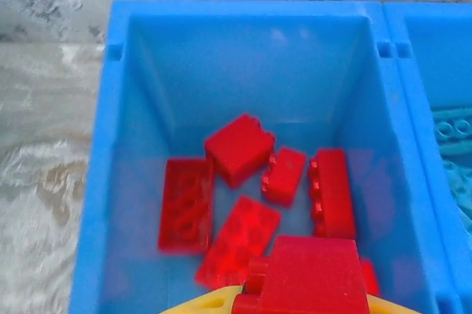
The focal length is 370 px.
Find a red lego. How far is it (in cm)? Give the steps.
Location: (241, 147)
Edge pixels: (215, 167), (263, 130)
Size in pixels = √((263 - 215)² + (167 - 130)²) = 61 px
Actual size ≈ 4.2 cm
Depth = focal length × actual size / size in pixels = 370 × 4.2 / 61 = 25.5 cm
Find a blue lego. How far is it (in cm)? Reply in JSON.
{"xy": [464, 130], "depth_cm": 29.5}
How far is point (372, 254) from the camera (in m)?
0.220
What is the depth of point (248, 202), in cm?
25.3
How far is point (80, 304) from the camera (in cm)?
13.7
